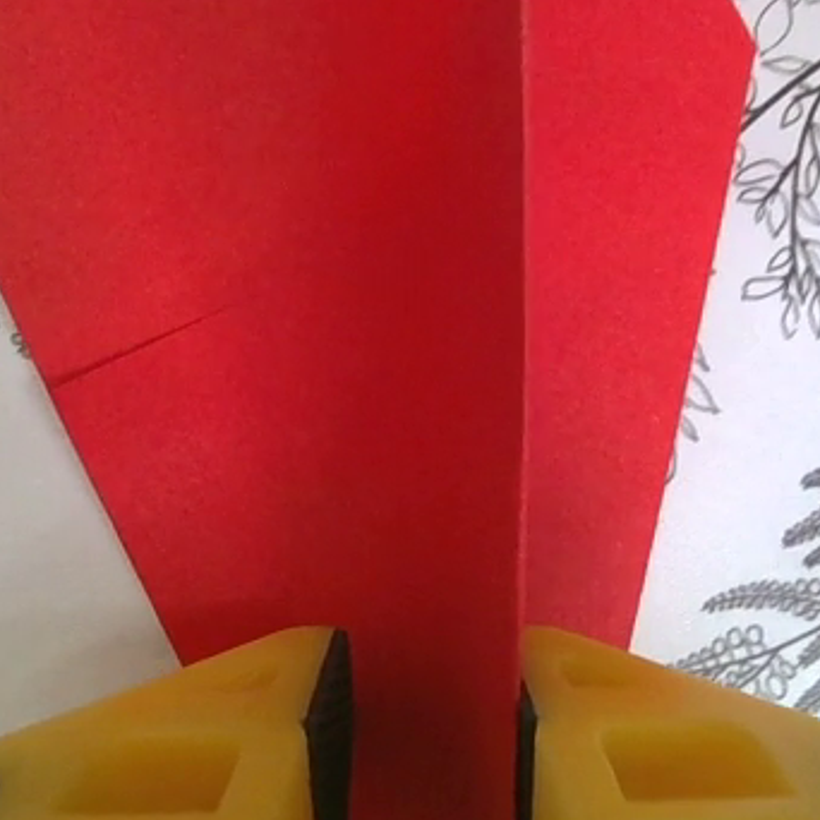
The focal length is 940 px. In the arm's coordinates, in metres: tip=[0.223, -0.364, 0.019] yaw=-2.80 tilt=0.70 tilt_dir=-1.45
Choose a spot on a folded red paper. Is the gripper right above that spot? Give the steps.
Folded red paper: pixel (327, 181)
Where the gripper would land: (418, 664)
Gap right in the image ≈ -0.009 m
Gap up in the image ≈ 0.051 m
Image right, in the arm's axes = (cos(yaw), sin(yaw)) = (cos(-2.80), sin(-2.80)) = (-0.942, -0.335)
Image up, in the arm's axes = (-sin(yaw), cos(yaw)) = (0.335, -0.942)
Move = gap right × image right + gap up × image up = -0.009 × (-0.942, -0.335) + 0.051 × (0.335, -0.942) = (0.026, -0.045) m
Goal = tip + move = (0.223, -0.364) + (0.026, -0.045) = (0.249, -0.409) m
Length of the move = √(0.026² + (-0.045)²) = 0.052 m
Lined up (within 0.02 m)? 0.052 ≥ 0.02, so no
